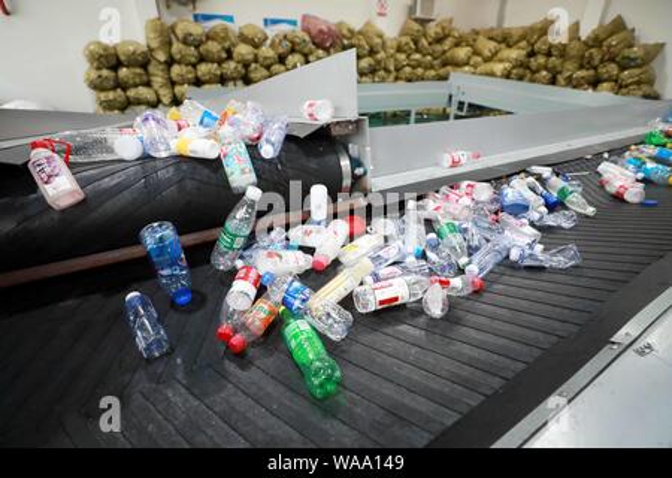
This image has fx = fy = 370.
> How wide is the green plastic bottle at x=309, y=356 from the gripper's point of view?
From the image, the width of the green plastic bottle at x=309, y=356 is estimated at 67 millimetres.
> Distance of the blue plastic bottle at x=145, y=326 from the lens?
The depth of the blue plastic bottle at x=145, y=326 is 852 millimetres.
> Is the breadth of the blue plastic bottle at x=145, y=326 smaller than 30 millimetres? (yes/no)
no
